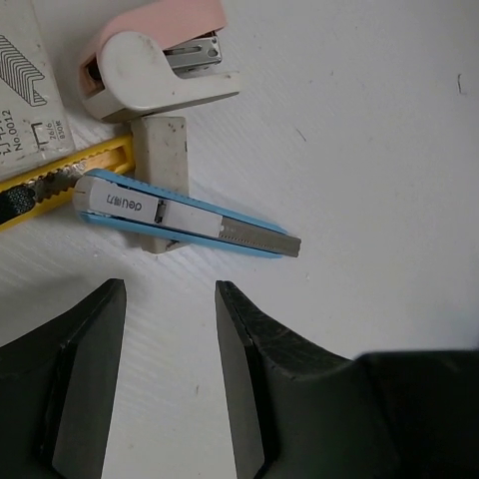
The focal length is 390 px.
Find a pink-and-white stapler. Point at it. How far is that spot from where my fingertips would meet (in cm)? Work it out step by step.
Where the fingertips would meet: at (169, 287), depth ≈ 14.9 cm
Pink-and-white stapler: at (138, 64), depth ≈ 13.1 cm
Forward = object depth - fingertip depth = 13.1 - 14.9 = -1.8 cm
Right of the fingertips ≈ -1.0 cm
Down from the fingertips ≈ -7.7 cm
Straight-line distance = sqrt(forward^2 + right^2 + down^2) = sqrt((-1.8)^2 + (-1.0)^2 + (-7.7)^2) = 8.0 cm
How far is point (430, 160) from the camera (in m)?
0.30
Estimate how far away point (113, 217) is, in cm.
13.2
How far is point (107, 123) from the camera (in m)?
0.15
